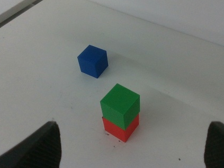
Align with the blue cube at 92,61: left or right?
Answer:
To reach the blue cube at 92,61, the hand has to go left.
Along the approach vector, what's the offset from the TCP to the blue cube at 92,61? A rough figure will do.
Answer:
To be level with the blue cube at 92,61, the gripper must still advance 16 in.
